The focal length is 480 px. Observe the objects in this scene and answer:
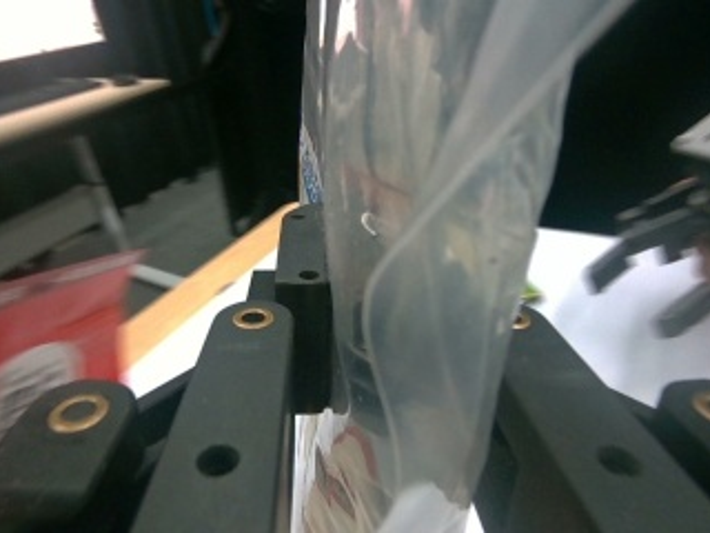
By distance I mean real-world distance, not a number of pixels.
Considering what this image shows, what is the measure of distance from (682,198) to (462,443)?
396 mm

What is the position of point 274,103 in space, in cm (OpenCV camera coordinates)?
(-25.0, -50.0, 146.3)

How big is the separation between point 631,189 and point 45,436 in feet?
2.277

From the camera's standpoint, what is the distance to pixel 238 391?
0.060 m

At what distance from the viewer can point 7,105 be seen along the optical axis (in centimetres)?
131.7

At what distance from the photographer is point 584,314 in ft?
1.550

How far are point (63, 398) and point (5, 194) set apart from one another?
2.137 m

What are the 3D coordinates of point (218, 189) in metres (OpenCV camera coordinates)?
(-0.770, -0.430, 2.666)

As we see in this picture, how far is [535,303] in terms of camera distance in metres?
0.493

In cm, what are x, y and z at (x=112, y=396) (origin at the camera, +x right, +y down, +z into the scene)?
(-3.1, 1.6, 5.9)

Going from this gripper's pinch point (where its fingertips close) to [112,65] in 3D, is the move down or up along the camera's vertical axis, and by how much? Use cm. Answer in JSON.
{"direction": "up", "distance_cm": 75.5}

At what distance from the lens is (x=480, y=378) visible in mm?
69

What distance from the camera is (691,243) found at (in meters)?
0.389

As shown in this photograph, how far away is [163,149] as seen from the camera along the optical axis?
8.549 ft

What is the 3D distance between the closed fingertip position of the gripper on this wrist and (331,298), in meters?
0.024

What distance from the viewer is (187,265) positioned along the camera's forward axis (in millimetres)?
1965

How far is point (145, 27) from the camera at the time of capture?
182.0cm

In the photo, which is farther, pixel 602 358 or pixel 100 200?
pixel 100 200

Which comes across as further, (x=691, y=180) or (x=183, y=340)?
(x=183, y=340)

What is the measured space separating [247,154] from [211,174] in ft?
4.591

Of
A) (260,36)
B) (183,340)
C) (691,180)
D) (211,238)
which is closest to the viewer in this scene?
(691,180)

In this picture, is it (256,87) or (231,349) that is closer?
(231,349)

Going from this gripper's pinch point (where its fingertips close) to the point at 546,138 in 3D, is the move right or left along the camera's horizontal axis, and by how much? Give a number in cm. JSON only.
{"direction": "right", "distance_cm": 2.5}

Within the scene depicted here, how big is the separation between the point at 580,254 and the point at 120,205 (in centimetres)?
242.4

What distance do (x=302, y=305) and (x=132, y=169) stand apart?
2.697 m

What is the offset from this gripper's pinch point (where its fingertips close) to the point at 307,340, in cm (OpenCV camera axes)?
(-0.6, 1.8, -2.0)

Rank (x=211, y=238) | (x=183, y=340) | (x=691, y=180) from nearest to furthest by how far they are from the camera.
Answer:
(x=691, y=180), (x=183, y=340), (x=211, y=238)
